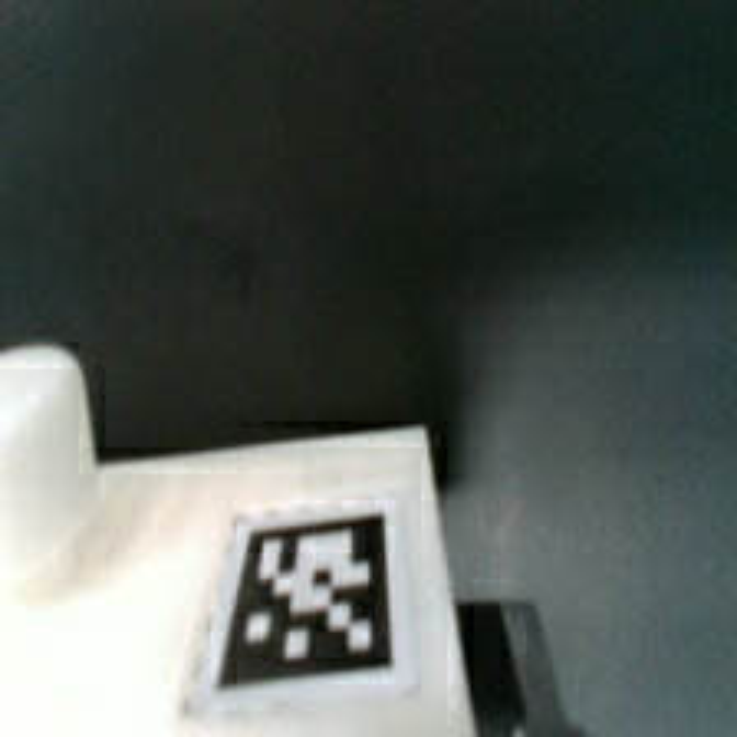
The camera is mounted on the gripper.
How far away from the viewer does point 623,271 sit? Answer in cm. Around 8.9 centimeters
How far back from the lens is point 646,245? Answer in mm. Around 88 millimeters
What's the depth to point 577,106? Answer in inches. Around 3.3 inches
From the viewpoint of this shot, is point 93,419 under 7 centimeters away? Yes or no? No
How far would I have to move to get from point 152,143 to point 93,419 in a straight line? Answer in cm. Around 3.0 centimeters
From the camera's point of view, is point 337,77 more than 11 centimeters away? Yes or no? No
